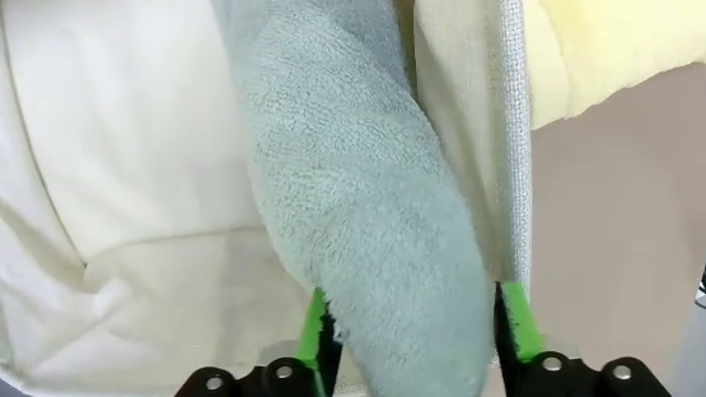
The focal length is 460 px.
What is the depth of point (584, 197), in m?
0.324
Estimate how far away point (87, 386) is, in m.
0.180
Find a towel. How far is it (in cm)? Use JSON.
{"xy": [365, 218], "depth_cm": 12.7}
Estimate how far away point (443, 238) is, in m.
0.126
